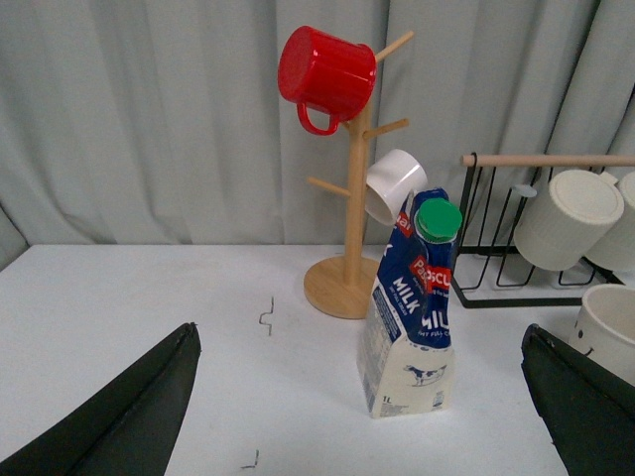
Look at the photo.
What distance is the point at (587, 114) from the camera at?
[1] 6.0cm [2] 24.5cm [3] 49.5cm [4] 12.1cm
3

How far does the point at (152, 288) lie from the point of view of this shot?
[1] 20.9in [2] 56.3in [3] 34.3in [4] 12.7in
1

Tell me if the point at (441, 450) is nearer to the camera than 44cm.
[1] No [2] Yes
2

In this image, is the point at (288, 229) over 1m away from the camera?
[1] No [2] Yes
1

